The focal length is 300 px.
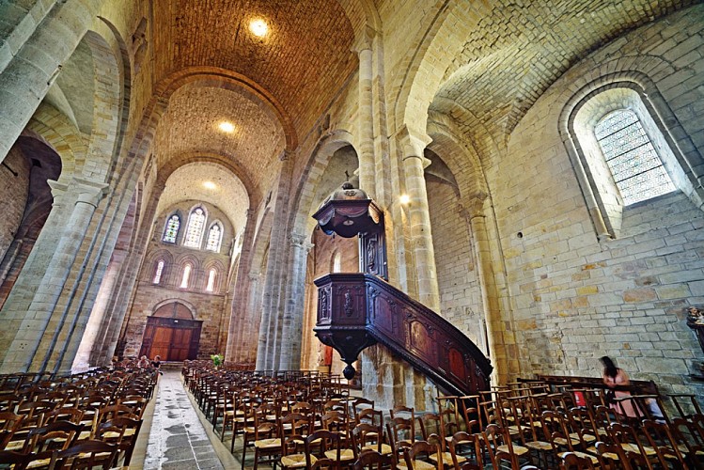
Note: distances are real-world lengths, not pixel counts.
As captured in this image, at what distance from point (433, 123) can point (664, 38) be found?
4638 mm

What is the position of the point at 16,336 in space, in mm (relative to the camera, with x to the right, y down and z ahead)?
(-6275, 1890, 5652)

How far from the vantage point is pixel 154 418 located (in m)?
4.78

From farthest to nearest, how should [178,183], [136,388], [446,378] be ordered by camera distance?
[178,183] > [136,388] > [446,378]

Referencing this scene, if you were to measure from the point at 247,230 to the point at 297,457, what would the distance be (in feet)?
45.6

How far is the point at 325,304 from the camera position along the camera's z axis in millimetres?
4371

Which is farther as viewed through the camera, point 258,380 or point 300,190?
point 300,190

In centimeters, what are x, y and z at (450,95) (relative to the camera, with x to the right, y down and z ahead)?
(269, -381, 825)

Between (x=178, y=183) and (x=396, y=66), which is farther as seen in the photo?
(x=178, y=183)

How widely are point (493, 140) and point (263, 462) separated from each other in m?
9.06

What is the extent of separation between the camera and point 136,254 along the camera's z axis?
41.7ft

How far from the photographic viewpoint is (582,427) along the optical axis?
3512 mm

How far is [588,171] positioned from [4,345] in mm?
12239

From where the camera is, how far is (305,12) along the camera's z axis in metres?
9.22

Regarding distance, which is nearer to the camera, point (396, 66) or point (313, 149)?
point (396, 66)

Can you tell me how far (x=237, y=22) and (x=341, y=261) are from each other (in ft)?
32.9

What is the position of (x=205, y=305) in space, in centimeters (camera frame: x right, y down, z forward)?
(-988, 478, 2036)

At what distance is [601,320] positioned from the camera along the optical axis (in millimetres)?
5898

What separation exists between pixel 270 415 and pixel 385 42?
320 inches

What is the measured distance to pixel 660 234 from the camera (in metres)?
5.48

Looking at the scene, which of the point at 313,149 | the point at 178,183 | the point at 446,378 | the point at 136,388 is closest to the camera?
the point at 446,378

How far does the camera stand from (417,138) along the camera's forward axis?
5.95 meters

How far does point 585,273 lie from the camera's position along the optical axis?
6285mm
